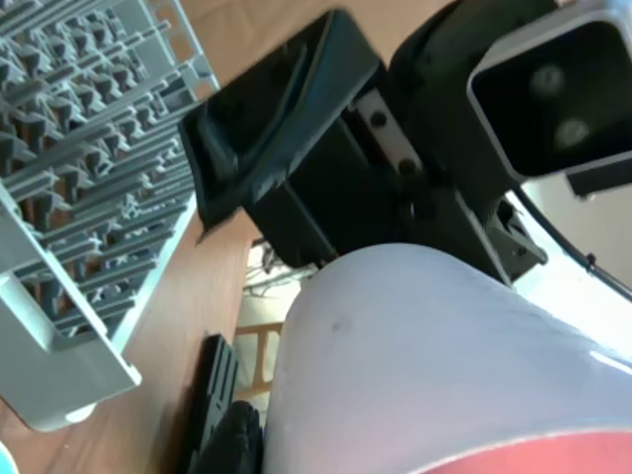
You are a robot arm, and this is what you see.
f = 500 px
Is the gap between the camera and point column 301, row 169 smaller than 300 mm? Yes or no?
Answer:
Yes
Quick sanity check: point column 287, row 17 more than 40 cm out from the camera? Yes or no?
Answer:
Yes
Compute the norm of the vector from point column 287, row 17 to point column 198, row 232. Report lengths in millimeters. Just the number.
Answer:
350
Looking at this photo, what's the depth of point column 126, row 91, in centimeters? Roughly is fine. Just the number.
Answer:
59
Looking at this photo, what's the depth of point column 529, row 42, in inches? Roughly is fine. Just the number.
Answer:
6
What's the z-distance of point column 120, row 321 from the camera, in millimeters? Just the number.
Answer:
391
